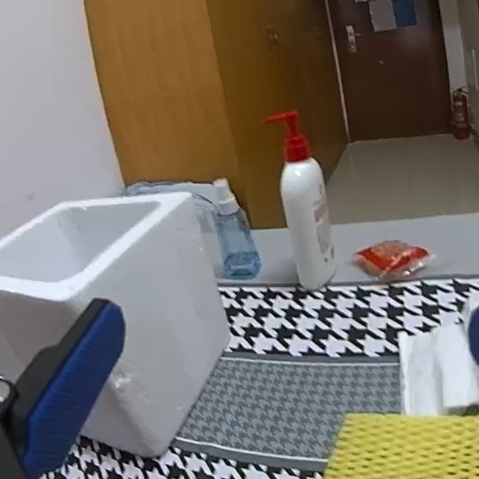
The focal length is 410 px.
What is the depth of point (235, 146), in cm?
158.4
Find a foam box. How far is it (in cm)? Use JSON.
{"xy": [134, 319], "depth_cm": 26.1}
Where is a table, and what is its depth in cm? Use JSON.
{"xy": [464, 248], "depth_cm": 48.3}
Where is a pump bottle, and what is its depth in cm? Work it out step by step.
Position in the image: (307, 214)
Edge pixels: (286, 111), (323, 287)
Span in pixels = sqrt((323 - 286)^2 + (287 - 111)^2) = 180 px
Actual span ≈ 20.2 cm
Depth = focal length * actual span / span in pixels = 410 * 20.2 / 180 = 46.0 cm
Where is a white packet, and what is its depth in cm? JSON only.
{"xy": [430, 375], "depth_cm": 28.6}
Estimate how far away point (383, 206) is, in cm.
251.6
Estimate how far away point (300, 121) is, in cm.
250.6
